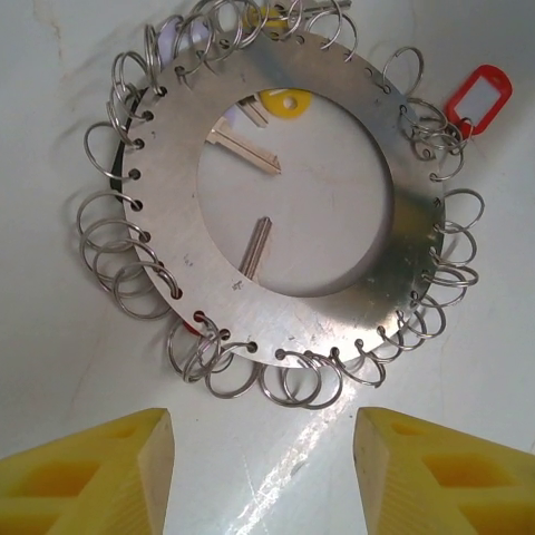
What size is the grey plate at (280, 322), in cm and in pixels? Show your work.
Real span ≈ 13.0 cm
Opposite edges: (249, 46), (318, 352)
Span in the image = √((318 - 249)² + (352 - 46)²) = 314 px
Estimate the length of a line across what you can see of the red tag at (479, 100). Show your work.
Real span ≈ 2.3 cm
Opposite edges: (463, 86), (496, 115)
Span in the image = √((496 - 463)² + (115 - 86)²) = 44 px
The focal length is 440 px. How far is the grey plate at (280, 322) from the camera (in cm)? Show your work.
Depth = focal length · real span / span in the image = 440 · 13.0 / 314 = 18.2 cm
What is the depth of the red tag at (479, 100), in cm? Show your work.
Depth = focal length · real span / span in the image = 440 · 2.3 / 44 = 23.0 cm
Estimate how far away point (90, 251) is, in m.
0.159
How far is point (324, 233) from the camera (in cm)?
18.6
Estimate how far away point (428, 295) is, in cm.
19.6
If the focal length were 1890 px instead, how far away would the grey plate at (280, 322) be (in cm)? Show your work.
Depth = focal length · real span / span in the image = 1890 · 13.0 / 314 = 78.2 cm
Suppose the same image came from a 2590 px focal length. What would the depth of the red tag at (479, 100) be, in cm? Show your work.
Depth = focal length · real span / span in the image = 2590 · 2.3 / 44 = 135.4 cm
